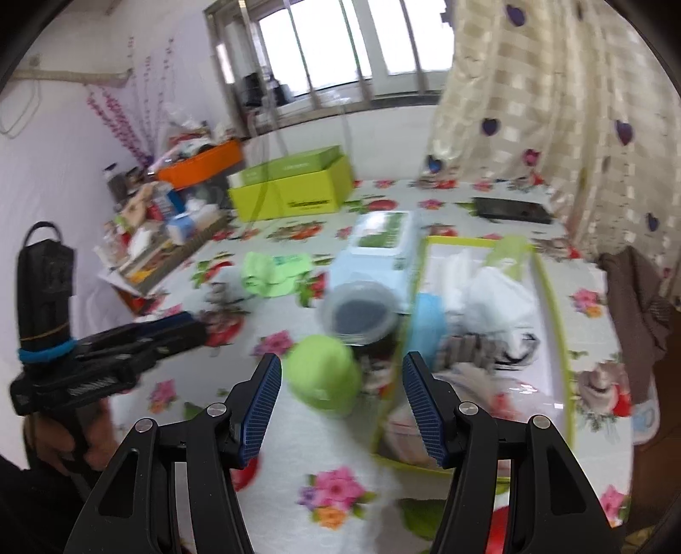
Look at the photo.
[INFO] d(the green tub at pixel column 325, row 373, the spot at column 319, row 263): 24.3 cm.
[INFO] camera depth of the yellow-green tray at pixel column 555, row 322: 19.4 cm.
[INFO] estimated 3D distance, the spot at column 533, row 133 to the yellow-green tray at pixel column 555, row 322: 43.2 cm.
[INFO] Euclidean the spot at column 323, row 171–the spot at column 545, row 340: 46.9 cm.
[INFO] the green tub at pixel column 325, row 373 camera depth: 18.3 cm.
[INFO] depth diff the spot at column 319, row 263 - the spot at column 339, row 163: -13.9 cm.
